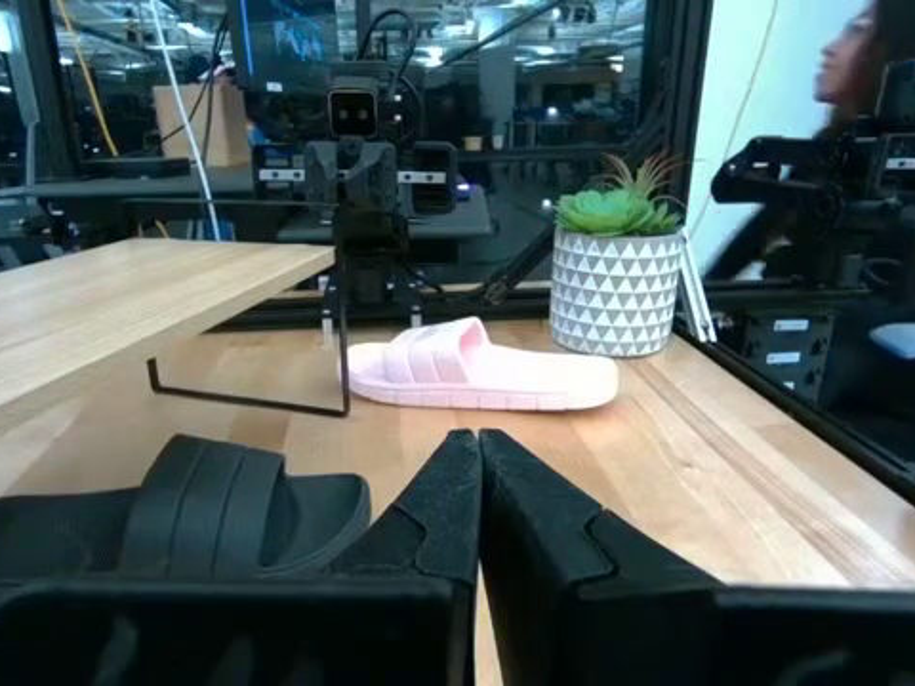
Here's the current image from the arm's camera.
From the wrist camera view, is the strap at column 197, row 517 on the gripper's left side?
yes
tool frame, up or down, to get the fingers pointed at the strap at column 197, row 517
In the gripper's own frame, pointing straight at the strap at column 197, row 517 requires the gripper to move down.
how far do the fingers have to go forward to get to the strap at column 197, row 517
It's 173 mm.
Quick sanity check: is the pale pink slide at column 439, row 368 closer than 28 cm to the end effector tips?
no
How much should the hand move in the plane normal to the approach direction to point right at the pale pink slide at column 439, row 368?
It's 4 mm to the right and 143 mm down.
